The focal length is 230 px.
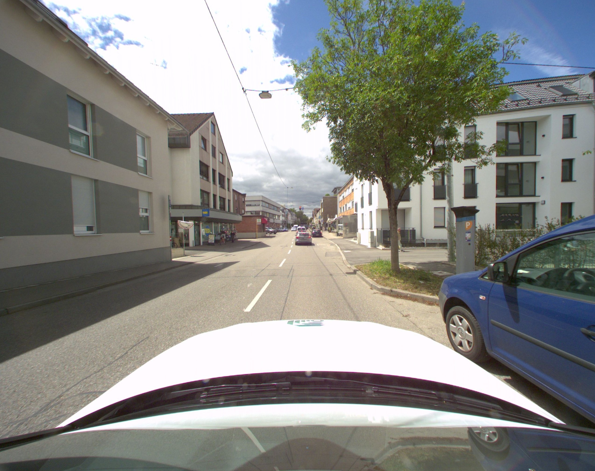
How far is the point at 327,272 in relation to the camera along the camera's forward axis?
8.57m

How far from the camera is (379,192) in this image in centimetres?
1811

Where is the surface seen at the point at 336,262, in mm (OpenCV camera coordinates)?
(1993, 1329, 11407)

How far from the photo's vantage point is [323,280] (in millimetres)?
7389

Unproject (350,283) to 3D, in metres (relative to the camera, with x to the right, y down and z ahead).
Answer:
(1.56, 1.41, 6.66)

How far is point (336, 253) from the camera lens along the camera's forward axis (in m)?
16.3

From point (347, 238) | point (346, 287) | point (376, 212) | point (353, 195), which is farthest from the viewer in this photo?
point (353, 195)

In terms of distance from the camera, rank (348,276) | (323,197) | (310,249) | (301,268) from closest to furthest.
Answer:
(348,276)
(301,268)
(310,249)
(323,197)

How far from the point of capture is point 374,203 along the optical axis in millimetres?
18962

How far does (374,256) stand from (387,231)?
4.79 m

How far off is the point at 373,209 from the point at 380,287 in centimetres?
1482

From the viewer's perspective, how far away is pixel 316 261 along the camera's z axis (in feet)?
39.3

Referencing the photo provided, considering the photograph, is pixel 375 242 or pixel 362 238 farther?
pixel 362 238

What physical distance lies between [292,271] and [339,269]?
1.90 meters

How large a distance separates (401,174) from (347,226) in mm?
28793

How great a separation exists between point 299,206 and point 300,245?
3115cm

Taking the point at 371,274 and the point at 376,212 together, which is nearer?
the point at 371,274

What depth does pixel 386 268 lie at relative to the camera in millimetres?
7693

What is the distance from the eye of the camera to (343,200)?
1935 inches

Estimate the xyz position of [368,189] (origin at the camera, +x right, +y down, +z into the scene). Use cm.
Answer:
(661, -429, 2095)

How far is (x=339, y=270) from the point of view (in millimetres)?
8966

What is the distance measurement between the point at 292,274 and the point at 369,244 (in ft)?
41.0

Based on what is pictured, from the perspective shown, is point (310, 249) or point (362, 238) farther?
point (362, 238)
